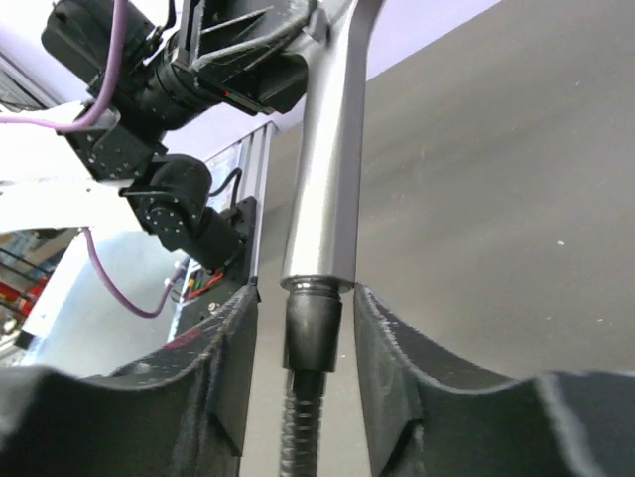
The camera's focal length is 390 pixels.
The gap between the jaw tips and the ribbed hose is about 4.6 cm.
The Euclidean distance from the gripper fingertips to the silver handle is 4.8 cm.
